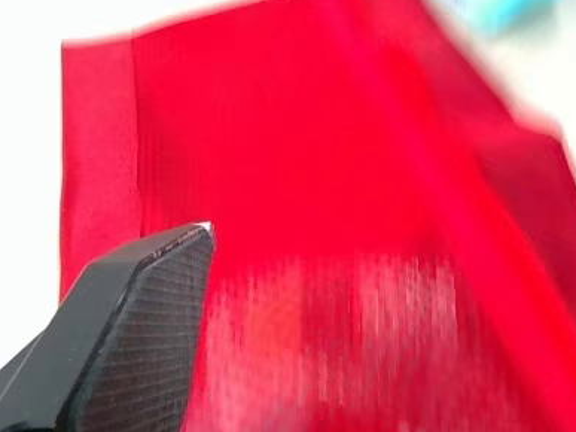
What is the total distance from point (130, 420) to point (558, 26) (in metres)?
0.232

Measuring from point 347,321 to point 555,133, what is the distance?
100 mm

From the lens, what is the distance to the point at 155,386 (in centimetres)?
7.8

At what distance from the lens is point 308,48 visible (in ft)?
0.812

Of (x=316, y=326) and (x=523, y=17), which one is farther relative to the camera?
(x=523, y=17)

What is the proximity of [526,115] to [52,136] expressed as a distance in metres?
0.195

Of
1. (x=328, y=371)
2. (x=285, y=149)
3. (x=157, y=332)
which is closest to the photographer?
(x=157, y=332)

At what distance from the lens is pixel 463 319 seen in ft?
0.533

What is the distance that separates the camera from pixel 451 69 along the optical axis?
0.733 ft

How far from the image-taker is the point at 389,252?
180 millimetres

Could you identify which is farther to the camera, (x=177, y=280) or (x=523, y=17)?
(x=523, y=17)

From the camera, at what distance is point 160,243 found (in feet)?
0.289

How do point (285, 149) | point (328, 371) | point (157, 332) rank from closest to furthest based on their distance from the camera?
1. point (157, 332)
2. point (328, 371)
3. point (285, 149)

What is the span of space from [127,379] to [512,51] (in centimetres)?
21.2

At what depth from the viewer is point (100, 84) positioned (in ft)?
0.878

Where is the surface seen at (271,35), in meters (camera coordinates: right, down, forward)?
(-0.007, -0.081, 0.259)

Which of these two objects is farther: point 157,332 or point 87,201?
point 87,201

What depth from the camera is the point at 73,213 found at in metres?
0.223

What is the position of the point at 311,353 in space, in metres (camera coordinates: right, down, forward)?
(0.007, 0.040, 0.170)

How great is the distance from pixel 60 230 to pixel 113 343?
0.549 ft

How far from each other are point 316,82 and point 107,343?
0.183 m

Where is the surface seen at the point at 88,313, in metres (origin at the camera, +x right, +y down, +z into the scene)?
(-0.022, 0.011, 0.070)

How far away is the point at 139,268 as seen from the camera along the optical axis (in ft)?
0.253
